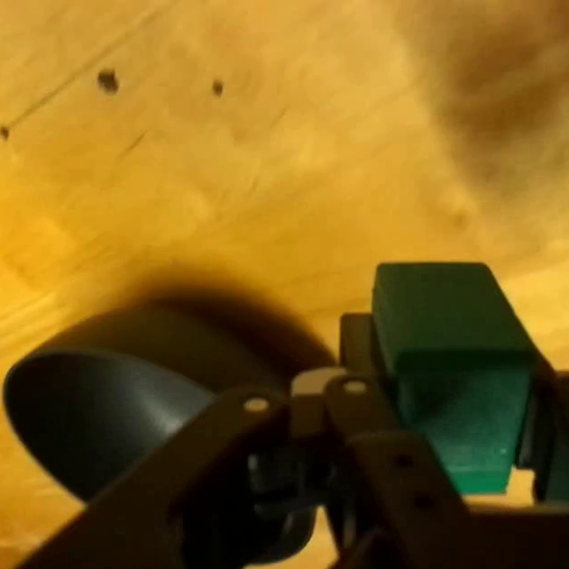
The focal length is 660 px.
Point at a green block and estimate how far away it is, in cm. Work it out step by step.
Pixel: (459, 353)
Opposite edges: (393, 378), (531, 378)
Apparent size = 531 − 393 = 138 px
Actual size ≈ 2.8 cm
Distance from the camera = focal length × actual size / apparent size = 660 × 2.8 / 138 = 13.4 cm
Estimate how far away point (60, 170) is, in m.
0.323
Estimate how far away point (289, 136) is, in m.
0.271
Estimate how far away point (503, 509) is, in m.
0.096
